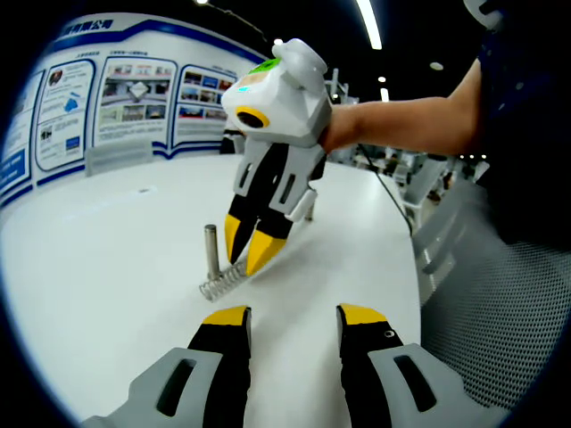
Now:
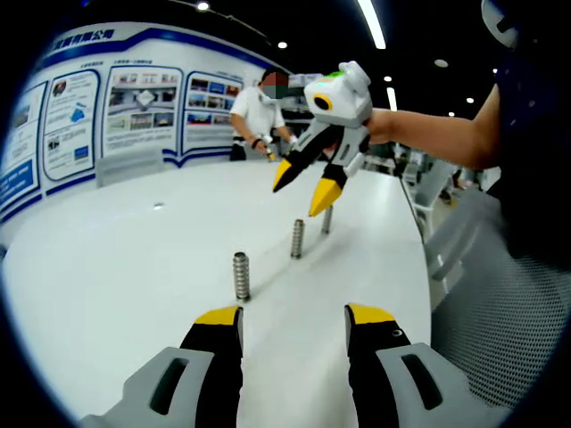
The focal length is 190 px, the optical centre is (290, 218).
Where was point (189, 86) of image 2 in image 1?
[183, 79]
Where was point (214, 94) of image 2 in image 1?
[207, 89]
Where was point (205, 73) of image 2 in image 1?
[199, 67]
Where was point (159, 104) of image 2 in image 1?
[152, 96]
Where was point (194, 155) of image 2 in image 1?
[183, 149]
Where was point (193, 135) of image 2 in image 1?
[183, 129]
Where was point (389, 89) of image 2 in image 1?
[383, 90]
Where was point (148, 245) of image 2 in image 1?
[127, 231]
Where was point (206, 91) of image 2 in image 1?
[199, 85]
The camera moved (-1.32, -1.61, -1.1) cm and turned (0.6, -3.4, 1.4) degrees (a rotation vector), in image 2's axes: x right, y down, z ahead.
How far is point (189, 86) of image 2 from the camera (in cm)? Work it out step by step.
Same point in image 1: (183, 79)
Lens distortion: too large to triangulate
Estimated depth ≈ 159.8 cm
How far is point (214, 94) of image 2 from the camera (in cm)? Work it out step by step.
Same point in image 1: (207, 89)
Lens distortion: too large to triangulate
Estimated depth ≈ 193.0 cm
